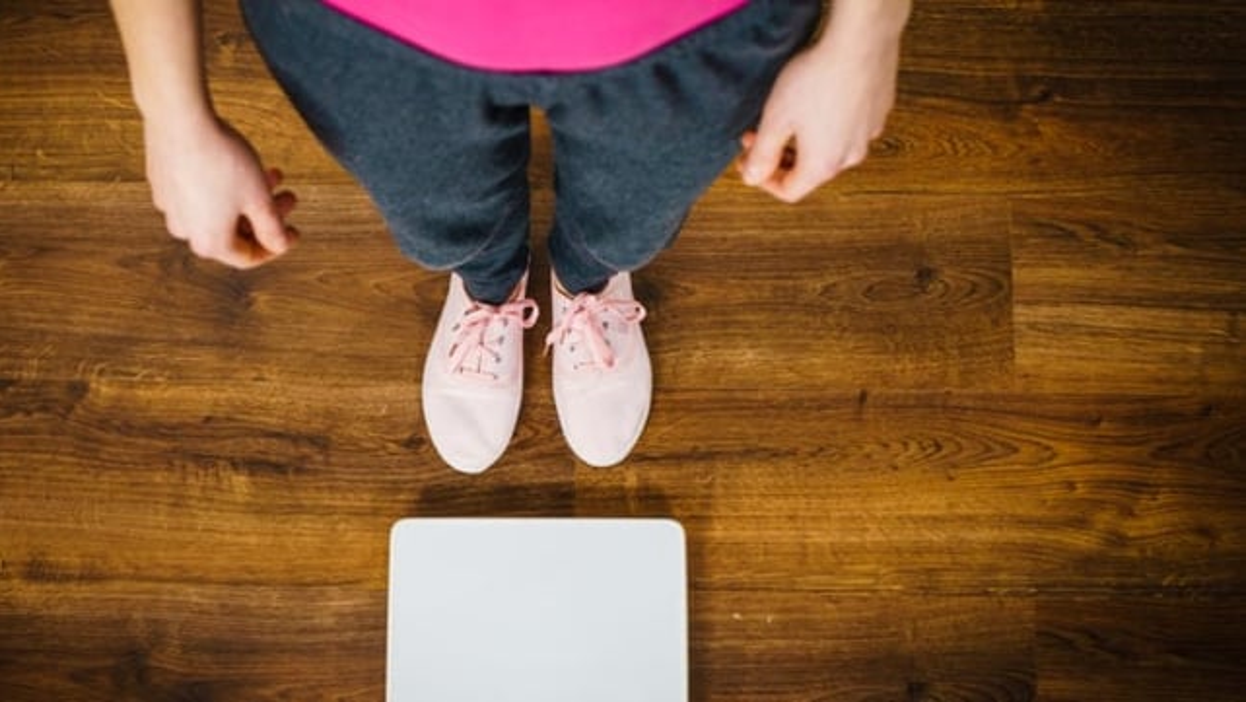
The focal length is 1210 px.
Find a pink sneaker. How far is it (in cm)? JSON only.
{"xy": [475, 376], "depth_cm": 111.1}
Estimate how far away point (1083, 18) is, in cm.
125.5
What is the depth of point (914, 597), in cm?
113.3
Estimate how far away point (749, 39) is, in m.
0.644
